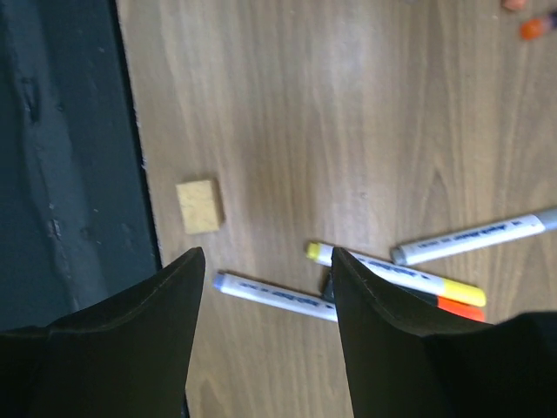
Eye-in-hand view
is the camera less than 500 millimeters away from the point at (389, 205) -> Yes
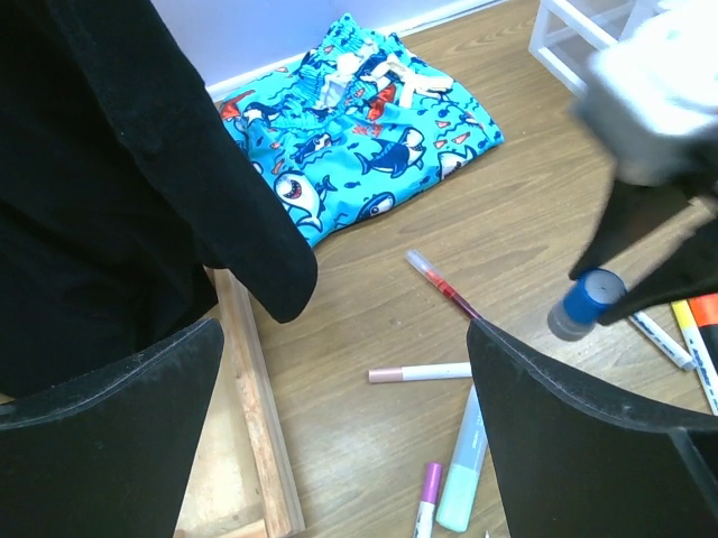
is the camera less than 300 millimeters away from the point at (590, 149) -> No
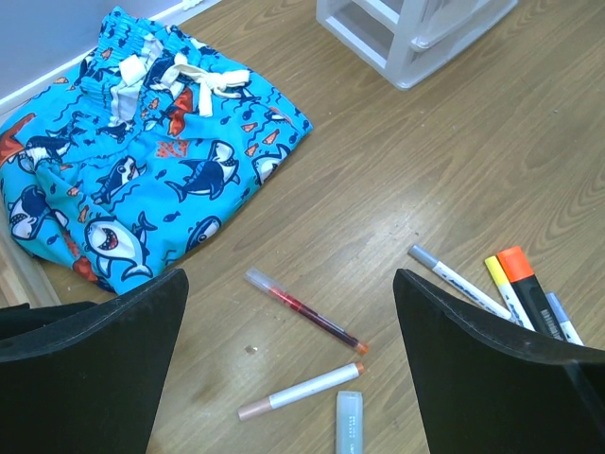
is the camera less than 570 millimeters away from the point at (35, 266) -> Yes
